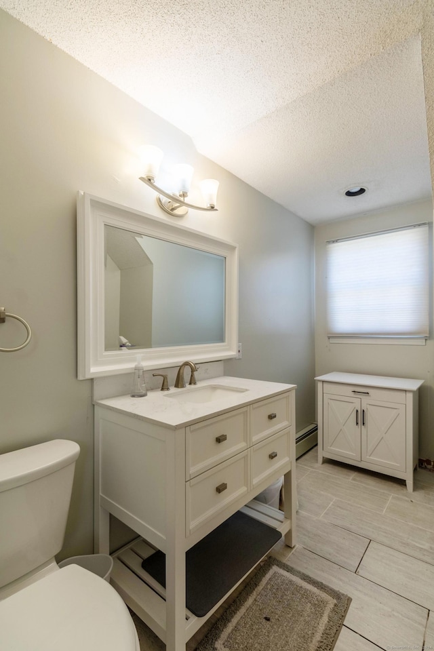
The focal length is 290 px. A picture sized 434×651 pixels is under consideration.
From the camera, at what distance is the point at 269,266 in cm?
253

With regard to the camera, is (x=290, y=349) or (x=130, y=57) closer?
(x=130, y=57)

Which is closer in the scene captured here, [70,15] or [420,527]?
[70,15]

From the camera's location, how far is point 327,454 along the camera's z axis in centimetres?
258

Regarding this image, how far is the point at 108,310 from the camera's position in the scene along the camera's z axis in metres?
1.38

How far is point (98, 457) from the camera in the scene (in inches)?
52.0

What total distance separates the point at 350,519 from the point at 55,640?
5.71 ft

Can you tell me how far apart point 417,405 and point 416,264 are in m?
1.22

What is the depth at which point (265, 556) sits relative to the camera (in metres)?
1.49

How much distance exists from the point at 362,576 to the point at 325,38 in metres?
2.38

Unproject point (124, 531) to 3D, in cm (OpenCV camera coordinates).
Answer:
(-46, 102, 145)

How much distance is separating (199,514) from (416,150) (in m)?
2.40

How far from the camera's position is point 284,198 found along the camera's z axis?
2582mm

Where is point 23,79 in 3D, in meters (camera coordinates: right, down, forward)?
(-0.74, -0.94, 1.12)

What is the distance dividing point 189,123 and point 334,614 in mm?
2452

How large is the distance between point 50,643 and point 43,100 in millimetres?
1727

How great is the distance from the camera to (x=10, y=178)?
1092 millimetres

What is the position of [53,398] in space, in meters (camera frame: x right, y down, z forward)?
(-0.66, 0.30, 1.20)

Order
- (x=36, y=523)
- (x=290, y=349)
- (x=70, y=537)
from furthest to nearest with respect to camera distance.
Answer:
(x=290, y=349)
(x=70, y=537)
(x=36, y=523)

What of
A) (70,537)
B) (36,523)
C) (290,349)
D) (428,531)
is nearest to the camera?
(36,523)

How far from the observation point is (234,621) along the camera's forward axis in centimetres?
119

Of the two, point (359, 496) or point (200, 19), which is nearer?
point (200, 19)

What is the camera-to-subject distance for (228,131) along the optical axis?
5.66 feet
